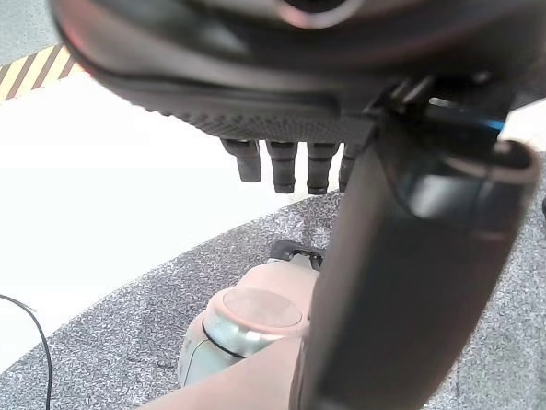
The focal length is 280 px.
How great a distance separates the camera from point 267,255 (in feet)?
1.712

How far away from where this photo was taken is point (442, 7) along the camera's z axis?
0.051m

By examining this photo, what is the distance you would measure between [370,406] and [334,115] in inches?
3.80

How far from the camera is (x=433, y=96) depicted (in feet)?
0.221

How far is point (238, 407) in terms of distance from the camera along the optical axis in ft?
0.343

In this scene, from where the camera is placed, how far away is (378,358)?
8.6cm

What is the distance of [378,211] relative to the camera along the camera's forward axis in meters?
0.074

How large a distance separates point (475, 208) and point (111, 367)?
25.31 inches

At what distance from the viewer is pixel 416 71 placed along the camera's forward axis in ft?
0.194

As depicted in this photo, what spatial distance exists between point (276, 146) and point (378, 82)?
116mm

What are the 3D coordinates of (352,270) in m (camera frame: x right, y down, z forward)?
(0.022, 0.019, 0.077)

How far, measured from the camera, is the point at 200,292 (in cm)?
52.6

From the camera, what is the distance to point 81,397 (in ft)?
1.709

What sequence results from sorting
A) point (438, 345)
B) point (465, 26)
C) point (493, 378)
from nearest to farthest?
point (465, 26) → point (438, 345) → point (493, 378)

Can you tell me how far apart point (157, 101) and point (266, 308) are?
0.171 m

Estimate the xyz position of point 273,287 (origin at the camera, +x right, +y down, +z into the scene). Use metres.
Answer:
(0.001, 0.073, 0.242)

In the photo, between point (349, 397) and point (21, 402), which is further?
point (21, 402)

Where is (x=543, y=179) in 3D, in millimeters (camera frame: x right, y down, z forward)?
(511, -49, 492)

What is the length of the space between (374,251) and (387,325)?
0.027m

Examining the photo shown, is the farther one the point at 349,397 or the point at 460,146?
the point at 349,397

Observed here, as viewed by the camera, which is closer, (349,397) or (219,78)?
(219,78)

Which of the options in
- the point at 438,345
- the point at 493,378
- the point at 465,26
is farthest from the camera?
the point at 493,378

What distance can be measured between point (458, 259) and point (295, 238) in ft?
1.498
